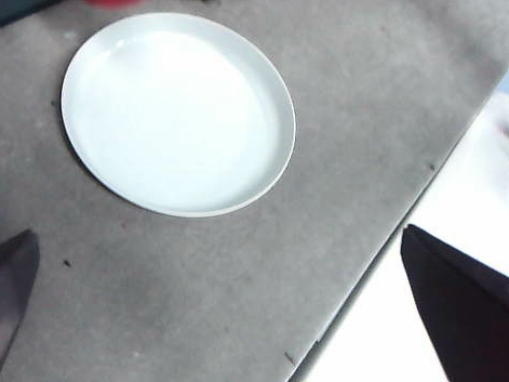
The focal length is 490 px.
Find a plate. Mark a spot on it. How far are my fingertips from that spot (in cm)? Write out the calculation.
Where the fingertips would meet: pixel (226, 240), depth ≈ 12.3 cm
Plate: pixel (178, 116), depth ≈ 40.0 cm
Ahead = object depth - fingertip depth = 40.0 - 12.3 = 27.7 cm
Right of the fingertips ≈ -3.6 cm
Down from the fingertips ≈ -3.5 cm
Distance = √(ahead² + right² + down²) = √(27.7² + (-3.6)² + (-3.5)²) = 28.2 cm
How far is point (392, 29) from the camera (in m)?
0.540
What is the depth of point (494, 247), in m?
0.425
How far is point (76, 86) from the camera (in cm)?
38.0
